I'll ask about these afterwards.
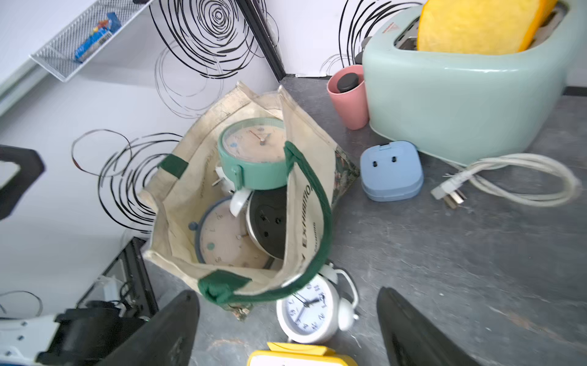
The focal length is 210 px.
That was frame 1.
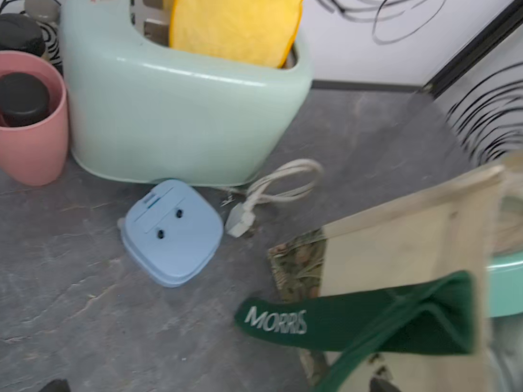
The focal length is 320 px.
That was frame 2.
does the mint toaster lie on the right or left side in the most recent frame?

left

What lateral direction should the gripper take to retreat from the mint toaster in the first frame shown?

left

